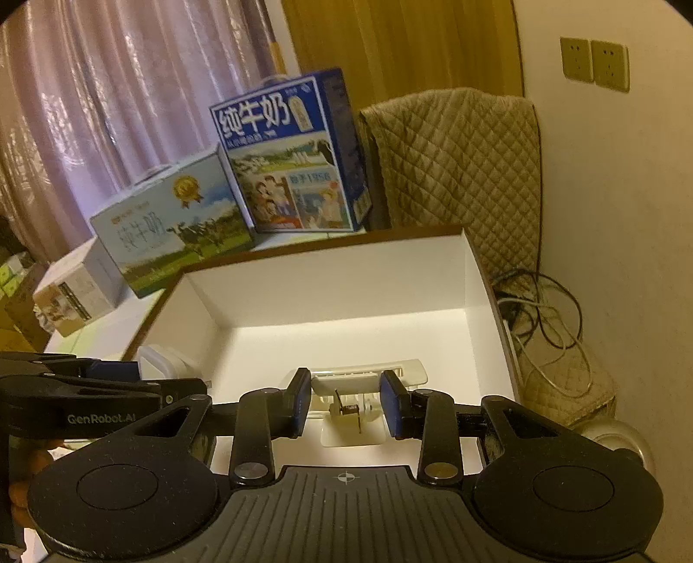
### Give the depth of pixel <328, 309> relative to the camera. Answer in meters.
0.396

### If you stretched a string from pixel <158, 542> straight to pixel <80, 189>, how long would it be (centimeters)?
183.8

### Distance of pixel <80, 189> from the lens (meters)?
1.164

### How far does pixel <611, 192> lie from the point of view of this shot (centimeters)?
44.5

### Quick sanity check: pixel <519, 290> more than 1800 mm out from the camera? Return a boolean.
False

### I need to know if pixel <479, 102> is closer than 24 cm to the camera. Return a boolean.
False

